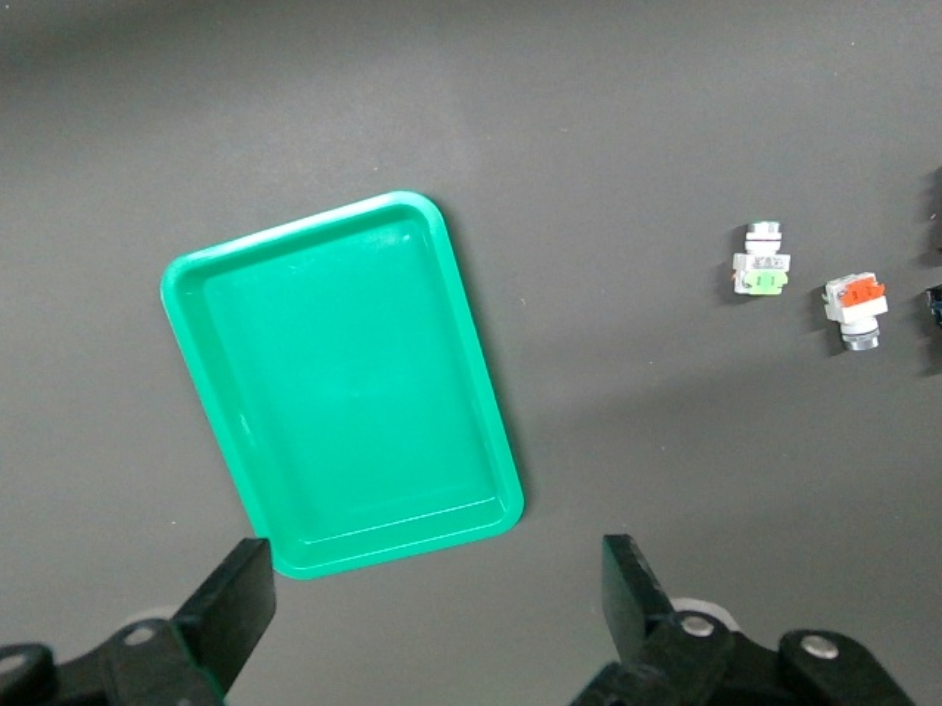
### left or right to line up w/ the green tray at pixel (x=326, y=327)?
Looks like left.

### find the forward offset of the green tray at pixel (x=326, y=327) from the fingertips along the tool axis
About 37.9 cm, forward only.

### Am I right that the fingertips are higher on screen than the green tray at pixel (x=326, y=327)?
No.

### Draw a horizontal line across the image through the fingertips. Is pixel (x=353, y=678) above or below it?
Pixel (x=353, y=678) appears below the fingertips in the image.

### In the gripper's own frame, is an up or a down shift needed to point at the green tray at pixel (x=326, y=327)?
You'd move up.

